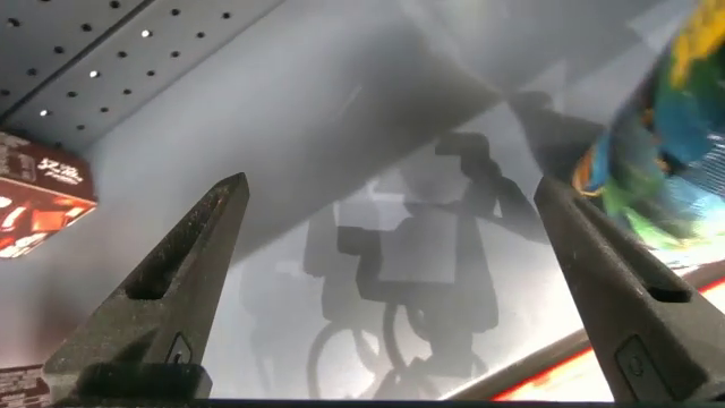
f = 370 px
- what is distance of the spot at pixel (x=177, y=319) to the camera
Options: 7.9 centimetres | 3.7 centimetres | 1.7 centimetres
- 7.9 centimetres
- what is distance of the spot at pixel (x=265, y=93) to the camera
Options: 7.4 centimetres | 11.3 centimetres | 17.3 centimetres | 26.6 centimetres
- 26.6 centimetres
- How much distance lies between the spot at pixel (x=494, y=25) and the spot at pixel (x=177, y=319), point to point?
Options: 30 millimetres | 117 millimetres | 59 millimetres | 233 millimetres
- 233 millimetres
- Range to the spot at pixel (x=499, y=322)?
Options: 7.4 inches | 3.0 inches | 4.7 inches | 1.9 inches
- 7.4 inches
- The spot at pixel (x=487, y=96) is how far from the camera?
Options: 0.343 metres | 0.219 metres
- 0.219 metres
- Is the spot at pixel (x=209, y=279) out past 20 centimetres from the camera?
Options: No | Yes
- No
